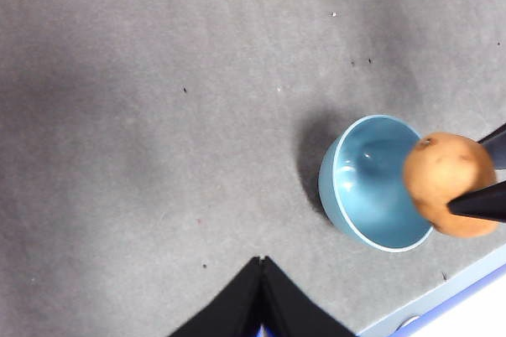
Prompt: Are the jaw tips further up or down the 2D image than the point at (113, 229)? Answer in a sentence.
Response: In the 2D image, the jaw tips appear further down.

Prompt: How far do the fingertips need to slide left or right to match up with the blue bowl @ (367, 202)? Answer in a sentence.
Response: The arm's lateral step to align the jaws with the blue bowl is 10.5 centimeters right.

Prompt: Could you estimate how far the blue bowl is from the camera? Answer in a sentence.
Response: The estimated depth of the blue bowl from the camera is 38.0 centimeters.

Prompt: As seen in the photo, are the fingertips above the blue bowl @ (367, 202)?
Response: No.

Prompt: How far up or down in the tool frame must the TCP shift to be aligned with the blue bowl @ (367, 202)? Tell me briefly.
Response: It's 7.1 centimeters down in the gripper's frame.

